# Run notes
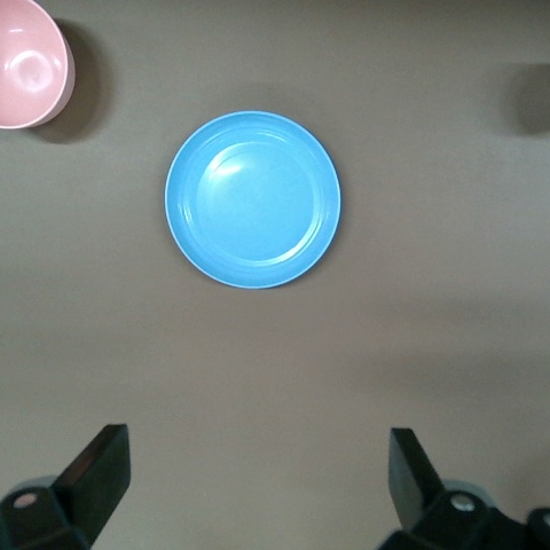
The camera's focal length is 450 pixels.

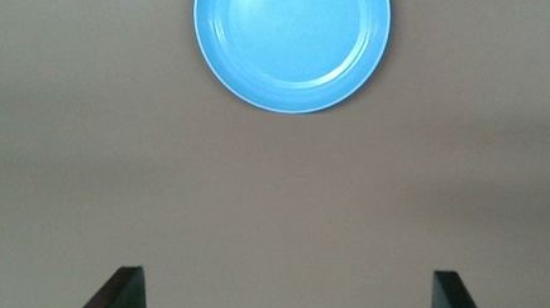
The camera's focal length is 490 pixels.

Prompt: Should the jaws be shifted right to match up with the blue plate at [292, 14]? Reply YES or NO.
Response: NO

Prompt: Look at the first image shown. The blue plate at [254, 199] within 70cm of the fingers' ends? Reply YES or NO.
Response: YES

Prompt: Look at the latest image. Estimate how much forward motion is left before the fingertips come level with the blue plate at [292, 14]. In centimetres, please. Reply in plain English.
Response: The blue plate at [292, 14] lies ahead of the gripper tips, along the gripper axis, by 36.5cm.

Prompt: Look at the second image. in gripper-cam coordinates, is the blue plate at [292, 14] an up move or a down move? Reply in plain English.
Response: To point straight at the blue plate at [292, 14], the robot's hand shifts in its camera picture up.

